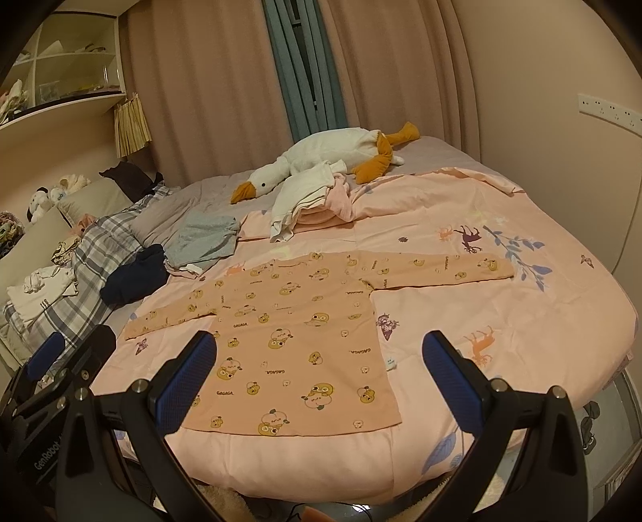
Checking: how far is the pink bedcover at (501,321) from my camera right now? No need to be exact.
14 in
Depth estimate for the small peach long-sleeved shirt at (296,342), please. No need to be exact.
17 in
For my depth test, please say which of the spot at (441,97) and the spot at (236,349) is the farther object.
The spot at (441,97)
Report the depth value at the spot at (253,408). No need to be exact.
13 in
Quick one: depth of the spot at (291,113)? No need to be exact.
52 in
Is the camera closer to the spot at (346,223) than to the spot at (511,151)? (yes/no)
Yes
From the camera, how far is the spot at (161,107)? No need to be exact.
47 in
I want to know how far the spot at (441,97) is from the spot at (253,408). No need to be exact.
72 in
